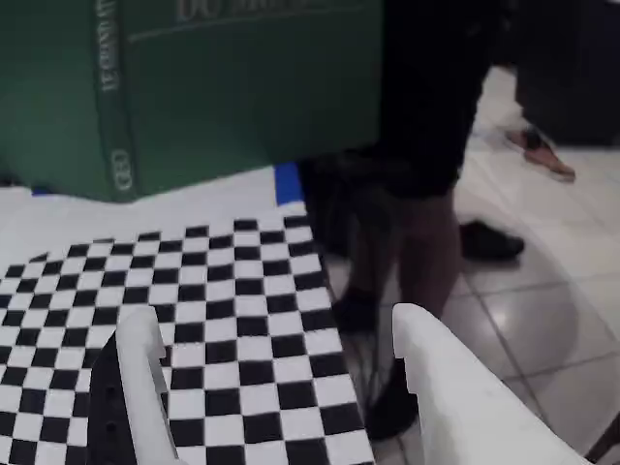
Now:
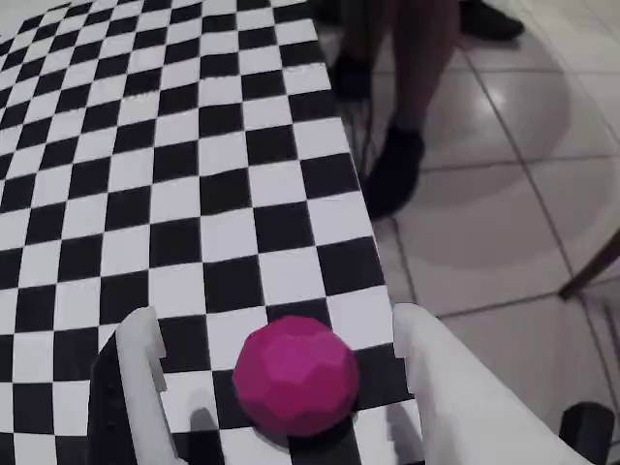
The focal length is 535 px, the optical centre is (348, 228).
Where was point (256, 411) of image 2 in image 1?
out of view
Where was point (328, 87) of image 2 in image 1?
[340, 348]
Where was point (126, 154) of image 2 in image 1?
[180, 391]
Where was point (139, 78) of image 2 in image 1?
[184, 328]
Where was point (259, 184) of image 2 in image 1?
[288, 424]
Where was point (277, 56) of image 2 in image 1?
[298, 320]
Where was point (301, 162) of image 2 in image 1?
[320, 408]
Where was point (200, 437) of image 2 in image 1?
out of view
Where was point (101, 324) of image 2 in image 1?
out of view
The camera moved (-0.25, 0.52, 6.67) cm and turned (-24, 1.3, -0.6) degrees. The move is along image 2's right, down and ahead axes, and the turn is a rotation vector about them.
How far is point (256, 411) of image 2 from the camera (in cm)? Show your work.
In image 1: out of view, so can't triangulate
Estimated depth ≈ 12.9 cm
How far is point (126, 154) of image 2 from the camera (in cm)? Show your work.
In image 1: (180, 391)
Lens distortion: too large to triangulate
Estimated depth ≈ 20.9 cm
